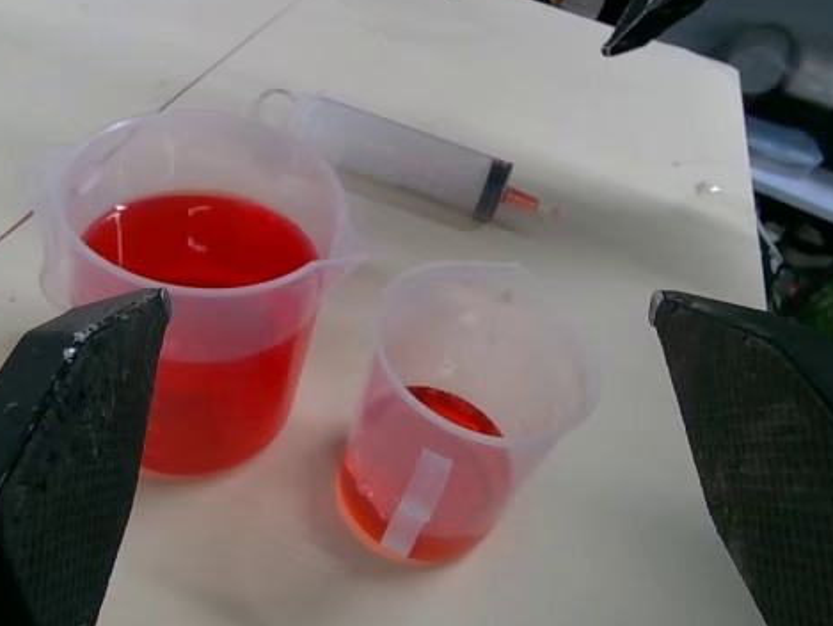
- Tell me the width of the syringe at column 402, row 159 in the real world. In millimeters, please. Reply in plain English.
- Around 36 millimeters across.
- Give the depth of the syringe at column 402, row 159 relative to the camera. In millimeters, please. Reply in plain English.
- Depth: 405 millimeters.
